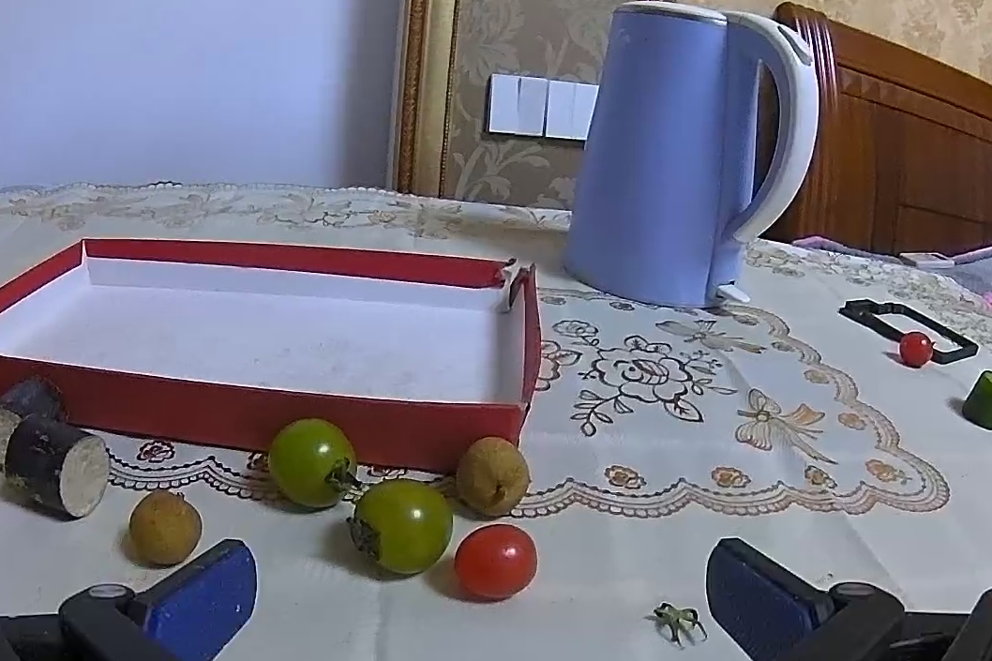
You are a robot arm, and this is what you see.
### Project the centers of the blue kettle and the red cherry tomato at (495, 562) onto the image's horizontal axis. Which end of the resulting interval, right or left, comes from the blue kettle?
right

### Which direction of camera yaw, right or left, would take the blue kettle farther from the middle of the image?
left

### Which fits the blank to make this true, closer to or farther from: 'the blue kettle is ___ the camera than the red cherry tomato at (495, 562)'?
farther from

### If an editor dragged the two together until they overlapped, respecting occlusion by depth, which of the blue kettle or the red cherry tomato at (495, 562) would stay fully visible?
the red cherry tomato

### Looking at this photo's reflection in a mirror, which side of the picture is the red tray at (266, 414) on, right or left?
right

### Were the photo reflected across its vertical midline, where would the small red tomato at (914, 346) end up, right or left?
left

